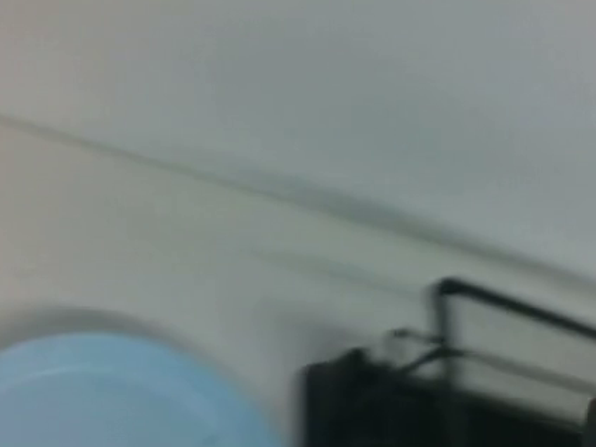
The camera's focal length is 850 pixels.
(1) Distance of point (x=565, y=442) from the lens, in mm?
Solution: 508 mm.
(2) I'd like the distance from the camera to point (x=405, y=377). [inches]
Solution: 19.0 in.
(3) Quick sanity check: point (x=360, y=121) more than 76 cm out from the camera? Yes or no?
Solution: No.
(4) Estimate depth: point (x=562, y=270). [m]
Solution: 0.570 m.
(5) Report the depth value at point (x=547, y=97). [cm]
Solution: 40.9 cm.
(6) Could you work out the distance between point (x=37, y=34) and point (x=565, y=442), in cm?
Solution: 37.2 cm.
